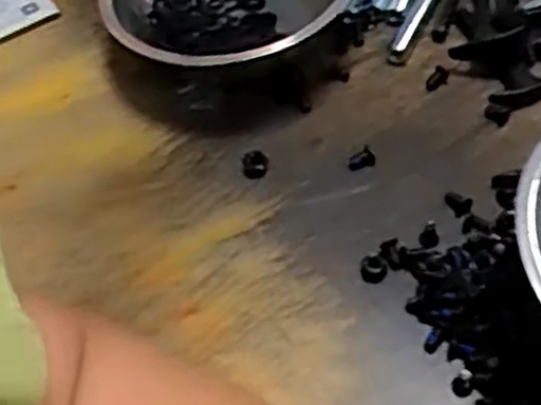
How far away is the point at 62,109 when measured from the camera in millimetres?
625

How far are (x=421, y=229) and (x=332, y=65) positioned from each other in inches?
6.34

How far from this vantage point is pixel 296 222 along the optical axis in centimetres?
55.0

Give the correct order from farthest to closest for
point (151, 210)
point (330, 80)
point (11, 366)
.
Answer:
point (330, 80)
point (151, 210)
point (11, 366)

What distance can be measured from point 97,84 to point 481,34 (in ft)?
0.940

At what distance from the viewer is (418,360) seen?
0.485m

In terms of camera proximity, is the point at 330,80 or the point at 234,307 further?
the point at 330,80

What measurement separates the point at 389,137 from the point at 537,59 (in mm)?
130

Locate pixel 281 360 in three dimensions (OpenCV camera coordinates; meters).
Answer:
(0.007, 0.095, 0.495)

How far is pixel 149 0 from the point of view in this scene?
0.657 m

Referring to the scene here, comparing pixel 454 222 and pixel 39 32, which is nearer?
pixel 454 222

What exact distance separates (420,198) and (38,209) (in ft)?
0.845

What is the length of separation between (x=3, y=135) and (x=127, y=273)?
16.4cm

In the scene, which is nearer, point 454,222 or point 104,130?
point 454,222

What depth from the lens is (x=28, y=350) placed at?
251mm

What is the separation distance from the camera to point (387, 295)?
0.514 m

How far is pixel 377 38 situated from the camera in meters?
0.642

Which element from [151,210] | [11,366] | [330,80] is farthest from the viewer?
[330,80]

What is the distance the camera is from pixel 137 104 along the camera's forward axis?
62.4 centimetres

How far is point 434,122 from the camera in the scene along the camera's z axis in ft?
1.953

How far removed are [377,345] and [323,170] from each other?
0.136 meters

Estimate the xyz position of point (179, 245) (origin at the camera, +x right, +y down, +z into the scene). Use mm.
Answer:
(-59, 28, 548)

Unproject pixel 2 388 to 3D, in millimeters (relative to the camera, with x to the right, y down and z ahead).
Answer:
(-75, 53, 238)
